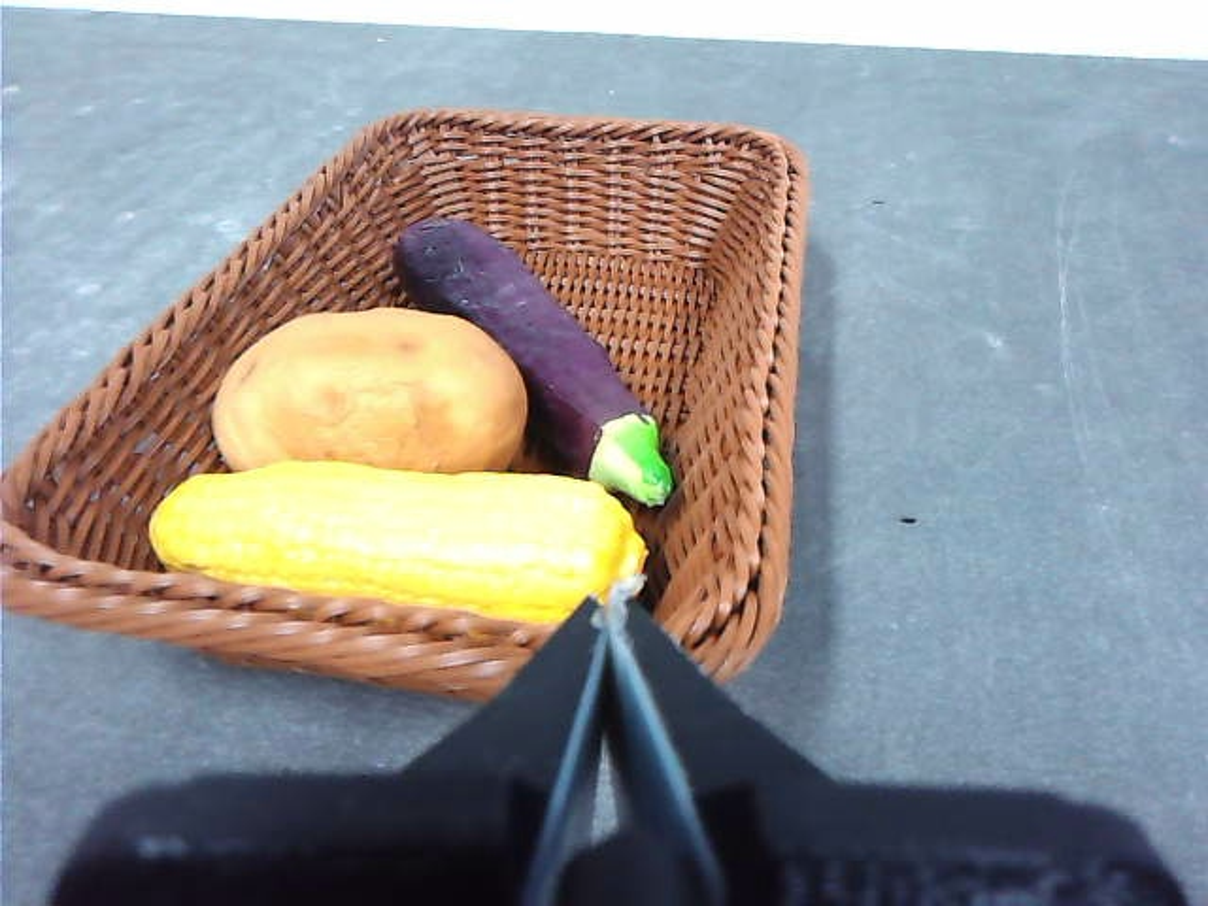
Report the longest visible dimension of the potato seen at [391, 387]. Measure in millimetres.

88 millimetres

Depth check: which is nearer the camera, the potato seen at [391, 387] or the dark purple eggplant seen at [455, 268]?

The potato

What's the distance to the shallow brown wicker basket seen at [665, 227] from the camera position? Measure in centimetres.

38.8 centimetres

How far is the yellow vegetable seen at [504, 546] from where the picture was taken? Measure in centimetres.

21.0 centimetres

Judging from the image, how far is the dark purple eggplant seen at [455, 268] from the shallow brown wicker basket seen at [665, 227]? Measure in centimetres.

11.6 centimetres

